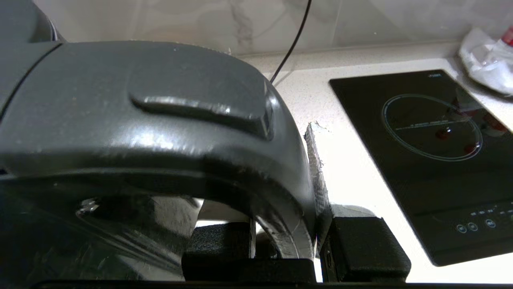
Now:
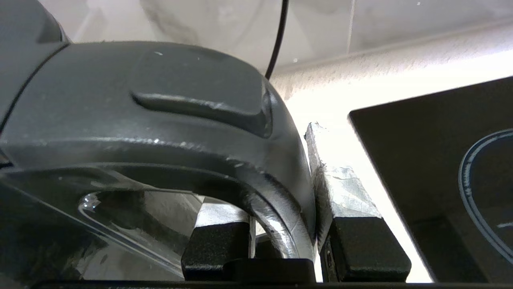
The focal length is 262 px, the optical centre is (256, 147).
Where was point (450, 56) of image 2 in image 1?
[384, 57]
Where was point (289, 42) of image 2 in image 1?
[300, 35]
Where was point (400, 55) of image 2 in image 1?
[358, 53]
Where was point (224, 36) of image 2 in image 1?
[266, 26]
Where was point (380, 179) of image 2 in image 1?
[344, 113]
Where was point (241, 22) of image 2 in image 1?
[277, 20]
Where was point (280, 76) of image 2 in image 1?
[291, 56]
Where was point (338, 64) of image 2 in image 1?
[324, 53]
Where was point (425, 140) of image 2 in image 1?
[367, 98]
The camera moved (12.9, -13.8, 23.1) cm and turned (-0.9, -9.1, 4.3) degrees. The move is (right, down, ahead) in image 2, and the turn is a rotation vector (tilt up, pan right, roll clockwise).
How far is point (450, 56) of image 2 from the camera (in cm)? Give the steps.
Match in image 1: (384, 57)
Lens distortion: small
Without the rotation = (384, 57) rotated by (0.9, 9.1, -4.3) degrees = (433, 31)
Shift in y = 31 - 56 = -25 px
Pixels from centre = 31 - 147 = -116 px
Depth = (focal length × move down - pixels from centre × move ahead) / shift = (262 × (-13.8) - (-116) × 23.1) / (-25) = (-3615.6 - (-2679.6)) / (-25) = -936 / (-25) = 37.4 cm
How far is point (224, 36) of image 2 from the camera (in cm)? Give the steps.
Match in image 1: (266, 26)
Lens distortion: small
Without the rotation = (266, 26) rotated by (0.9, 9.1, -4.3) degrees = (299, 17)
Shift in x = 299 - 224 = 75 px
Pixels from centre = 299 - 256 = 43 px
Depth = (focal length × move right - pixels from centre × move ahead) / shift = (262 × 12.9 - 43 × 23.1) / 75 = (3379.8 - 993.3) / 75 = 2386.5 / 75 = 31.8 cm
